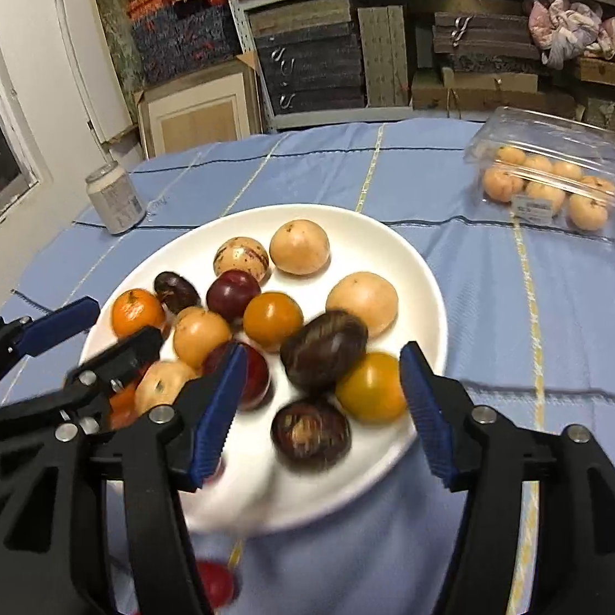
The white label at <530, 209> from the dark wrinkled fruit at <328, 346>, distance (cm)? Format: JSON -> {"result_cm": 23.4}
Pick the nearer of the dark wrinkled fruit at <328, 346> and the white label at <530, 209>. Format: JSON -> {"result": "dark wrinkled fruit"}
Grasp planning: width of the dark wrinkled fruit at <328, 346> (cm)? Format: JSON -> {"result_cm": 3.1}
